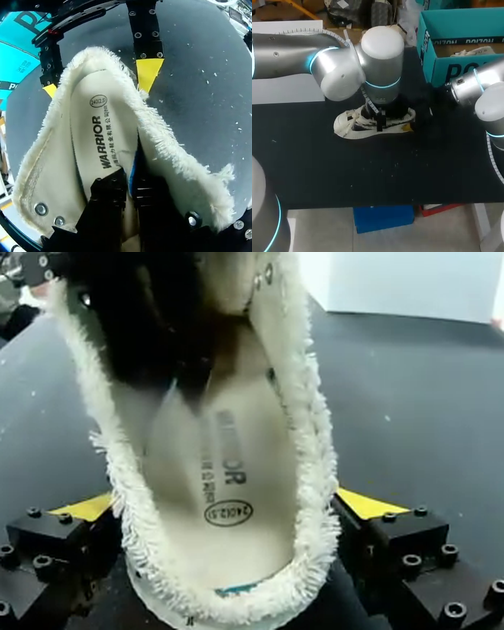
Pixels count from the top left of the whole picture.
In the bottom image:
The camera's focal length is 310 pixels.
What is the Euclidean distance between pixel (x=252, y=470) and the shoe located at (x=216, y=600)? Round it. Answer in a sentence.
Measured in 3D, the distance from pixel (x=252, y=470) to the shoe located at (x=216, y=600) is 5 cm.
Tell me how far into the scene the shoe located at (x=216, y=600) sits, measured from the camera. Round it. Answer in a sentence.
From where the picture was taken, the shoe located at (x=216, y=600) is about 8 cm away.
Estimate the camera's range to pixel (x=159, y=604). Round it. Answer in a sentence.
Pixel (x=159, y=604) is at a depth of 8 cm.
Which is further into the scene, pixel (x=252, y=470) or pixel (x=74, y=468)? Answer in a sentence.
Between pixel (x=252, y=470) and pixel (x=74, y=468), the one lying at greater depth is pixel (x=74, y=468).
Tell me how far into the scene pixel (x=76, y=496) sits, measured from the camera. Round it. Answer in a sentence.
From where the picture was taken, pixel (x=76, y=496) is about 13 cm away.
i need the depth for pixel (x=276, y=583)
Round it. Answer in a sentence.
Looking through the camera, pixel (x=276, y=583) is about 9 cm away.
